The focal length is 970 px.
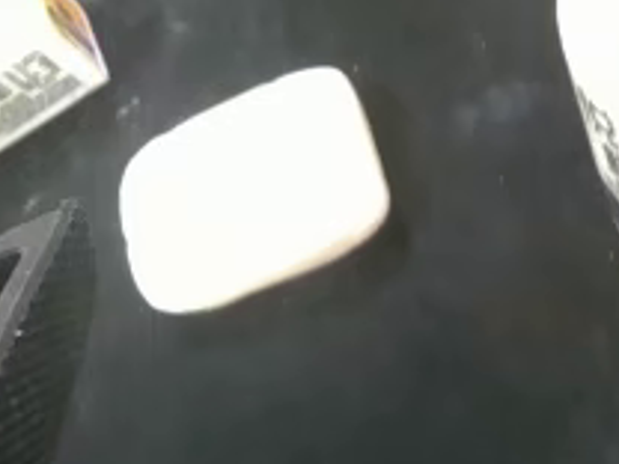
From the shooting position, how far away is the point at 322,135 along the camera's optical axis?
0.308 metres

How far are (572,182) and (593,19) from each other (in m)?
0.112

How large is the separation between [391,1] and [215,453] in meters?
0.163

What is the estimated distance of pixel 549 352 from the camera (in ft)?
0.892

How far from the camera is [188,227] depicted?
1.043 ft

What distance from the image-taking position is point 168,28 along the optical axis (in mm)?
374

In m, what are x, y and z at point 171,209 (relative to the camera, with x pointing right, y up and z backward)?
(-0.045, 0.007, -0.322)

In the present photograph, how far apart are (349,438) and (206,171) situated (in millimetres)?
100

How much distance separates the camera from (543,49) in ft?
1.009

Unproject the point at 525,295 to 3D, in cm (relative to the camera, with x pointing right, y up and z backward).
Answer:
(6.4, -1.9, -28.1)

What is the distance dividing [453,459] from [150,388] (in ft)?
0.351

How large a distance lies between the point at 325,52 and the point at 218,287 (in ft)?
0.303

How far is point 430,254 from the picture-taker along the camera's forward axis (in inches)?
11.73

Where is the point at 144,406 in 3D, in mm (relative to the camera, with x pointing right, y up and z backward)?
(-54, -58, -321)

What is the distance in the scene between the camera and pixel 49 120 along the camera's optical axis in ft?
1.251

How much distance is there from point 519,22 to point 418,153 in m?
0.054

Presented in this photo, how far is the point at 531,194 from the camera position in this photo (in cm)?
29.2

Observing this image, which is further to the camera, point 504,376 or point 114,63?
point 114,63

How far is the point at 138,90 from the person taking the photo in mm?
368
